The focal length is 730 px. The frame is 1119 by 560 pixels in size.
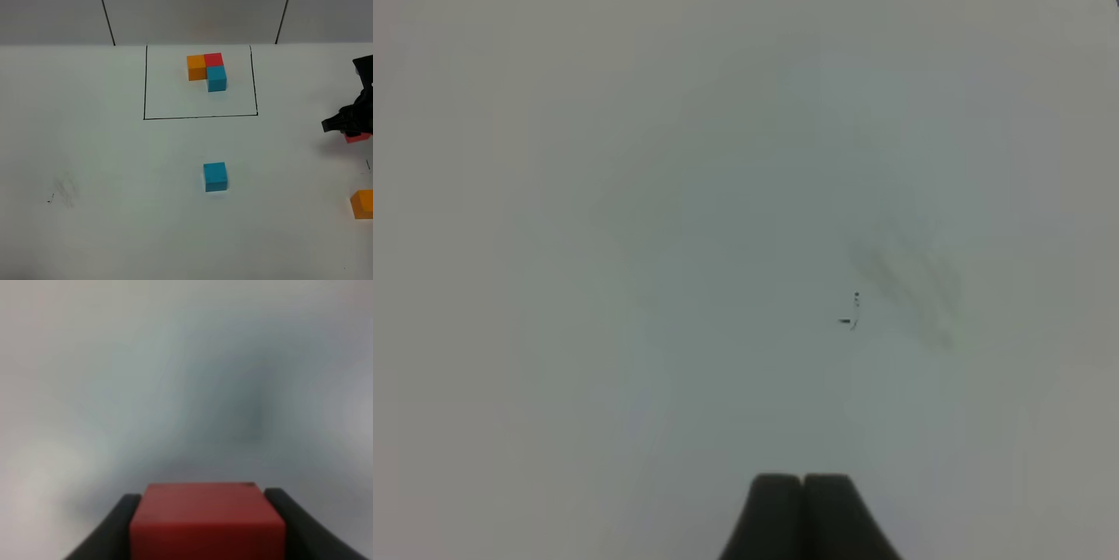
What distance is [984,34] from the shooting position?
0.403m

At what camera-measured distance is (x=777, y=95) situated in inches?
15.07

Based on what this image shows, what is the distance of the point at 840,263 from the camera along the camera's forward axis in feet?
1.114

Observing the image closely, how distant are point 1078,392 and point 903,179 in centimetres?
12.7

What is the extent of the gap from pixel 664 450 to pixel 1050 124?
25.6 cm

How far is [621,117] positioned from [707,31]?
2.91 inches

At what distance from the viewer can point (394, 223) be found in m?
0.346

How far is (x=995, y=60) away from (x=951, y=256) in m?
0.128

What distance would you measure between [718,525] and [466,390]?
4.68 inches

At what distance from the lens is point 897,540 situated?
0.288 m

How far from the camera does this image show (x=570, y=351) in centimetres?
32.0

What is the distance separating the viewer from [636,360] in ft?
1.044

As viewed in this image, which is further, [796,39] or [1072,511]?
[796,39]

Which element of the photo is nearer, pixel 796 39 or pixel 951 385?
pixel 951 385

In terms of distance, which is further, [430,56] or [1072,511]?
[430,56]

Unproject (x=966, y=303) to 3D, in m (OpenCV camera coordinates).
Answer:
(0.101, 0.011, 0.332)

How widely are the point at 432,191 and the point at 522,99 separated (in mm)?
65

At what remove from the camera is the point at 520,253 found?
34.0 cm

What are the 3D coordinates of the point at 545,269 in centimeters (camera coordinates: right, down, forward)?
(-9.1, -0.5, 33.7)

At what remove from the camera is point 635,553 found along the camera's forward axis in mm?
284

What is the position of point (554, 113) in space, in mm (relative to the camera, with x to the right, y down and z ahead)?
(-98, -85, 374)
